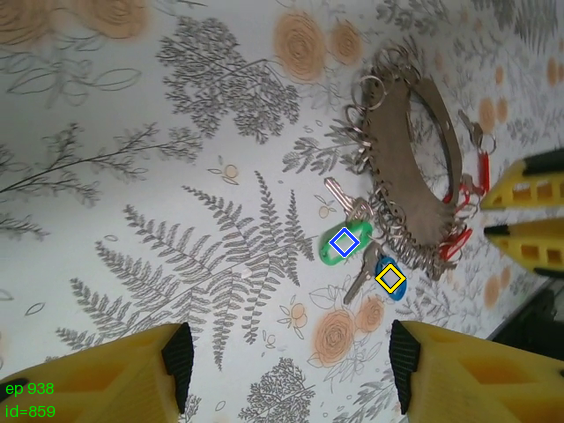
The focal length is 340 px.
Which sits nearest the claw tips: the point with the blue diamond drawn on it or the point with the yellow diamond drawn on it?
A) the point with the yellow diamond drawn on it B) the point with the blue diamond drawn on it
B
